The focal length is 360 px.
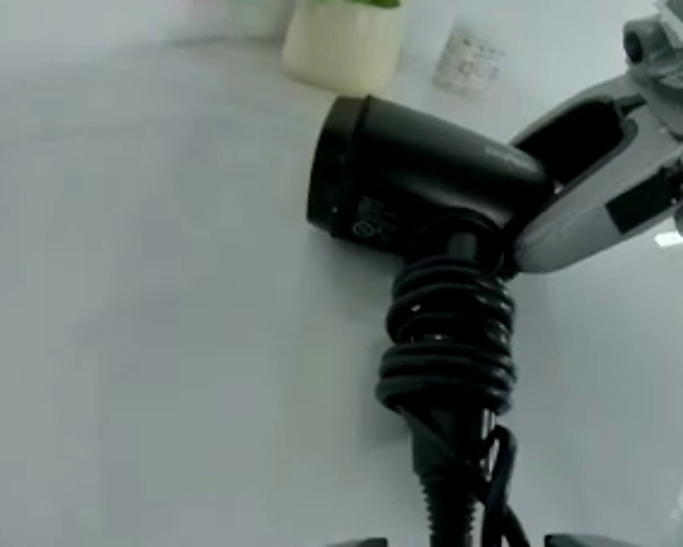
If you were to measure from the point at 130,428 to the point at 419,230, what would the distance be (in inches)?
5.72

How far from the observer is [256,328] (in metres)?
0.170

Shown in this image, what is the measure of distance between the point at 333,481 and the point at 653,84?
228 millimetres

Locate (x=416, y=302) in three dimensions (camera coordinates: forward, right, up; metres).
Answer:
(0.117, 0.024, -0.009)

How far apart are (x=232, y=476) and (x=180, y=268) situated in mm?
104

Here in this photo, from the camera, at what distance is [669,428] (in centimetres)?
16.3

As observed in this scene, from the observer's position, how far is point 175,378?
0.147m

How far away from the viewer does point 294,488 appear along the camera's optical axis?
0.415 ft

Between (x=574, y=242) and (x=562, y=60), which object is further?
(x=562, y=60)

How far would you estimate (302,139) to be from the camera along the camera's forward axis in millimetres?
273

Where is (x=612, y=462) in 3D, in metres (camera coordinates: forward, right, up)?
(0.147, 0.151, -0.105)

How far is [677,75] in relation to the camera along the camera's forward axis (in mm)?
106

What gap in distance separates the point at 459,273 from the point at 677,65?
0.136 m

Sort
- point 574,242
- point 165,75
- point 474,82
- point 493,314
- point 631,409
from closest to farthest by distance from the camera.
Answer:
point 493,314
point 574,242
point 631,409
point 165,75
point 474,82

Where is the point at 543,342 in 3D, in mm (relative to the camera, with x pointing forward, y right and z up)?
(193, 121, -39)

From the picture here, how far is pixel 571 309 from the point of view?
0.214 m

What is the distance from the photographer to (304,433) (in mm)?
142

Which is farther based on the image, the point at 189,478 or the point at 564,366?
the point at 564,366

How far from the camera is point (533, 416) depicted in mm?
161

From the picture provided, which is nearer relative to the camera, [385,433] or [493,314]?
[493,314]

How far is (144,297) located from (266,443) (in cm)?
9.0

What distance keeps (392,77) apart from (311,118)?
0.504 ft

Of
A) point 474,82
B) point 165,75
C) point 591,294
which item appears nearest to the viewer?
point 591,294
